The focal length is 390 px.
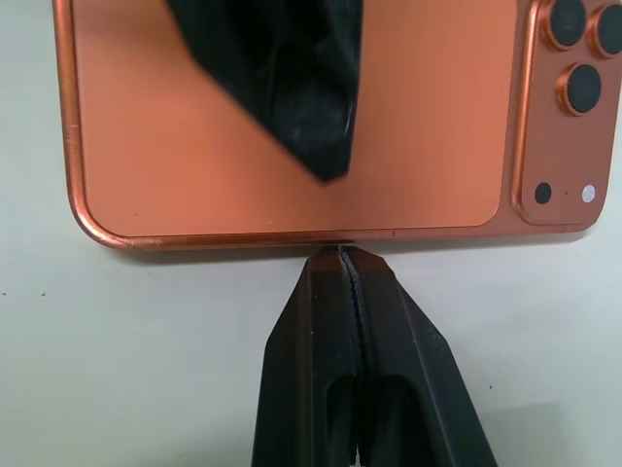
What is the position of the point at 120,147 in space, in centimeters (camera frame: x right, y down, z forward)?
(-3.7, -1.7, 7.7)

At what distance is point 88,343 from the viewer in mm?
83

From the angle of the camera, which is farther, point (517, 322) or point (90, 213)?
point (517, 322)

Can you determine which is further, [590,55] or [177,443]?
[590,55]

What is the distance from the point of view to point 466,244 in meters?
0.119

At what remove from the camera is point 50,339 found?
0.081m

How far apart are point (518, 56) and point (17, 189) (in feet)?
0.441

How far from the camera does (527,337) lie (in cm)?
11.9

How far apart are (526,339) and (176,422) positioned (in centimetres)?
10.4

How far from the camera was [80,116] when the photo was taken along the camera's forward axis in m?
0.074

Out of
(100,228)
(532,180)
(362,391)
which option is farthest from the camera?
(532,180)

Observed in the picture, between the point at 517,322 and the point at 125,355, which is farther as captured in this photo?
the point at 517,322

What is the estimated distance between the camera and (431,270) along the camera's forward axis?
0.369ft

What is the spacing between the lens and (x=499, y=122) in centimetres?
10.9

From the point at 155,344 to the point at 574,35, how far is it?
146 mm

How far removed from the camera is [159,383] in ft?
0.281

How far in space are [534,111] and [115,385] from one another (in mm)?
131

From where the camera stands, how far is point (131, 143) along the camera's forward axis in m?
0.077

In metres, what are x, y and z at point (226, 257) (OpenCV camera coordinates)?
(-0.019, 0.006, 0.092)

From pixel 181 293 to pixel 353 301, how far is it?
4.2 centimetres

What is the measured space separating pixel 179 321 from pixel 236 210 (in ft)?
0.096

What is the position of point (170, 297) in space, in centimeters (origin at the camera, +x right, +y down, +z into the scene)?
(-3.1, 1.5, 8.9)

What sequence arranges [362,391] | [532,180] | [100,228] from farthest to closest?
[532,180] > [100,228] > [362,391]
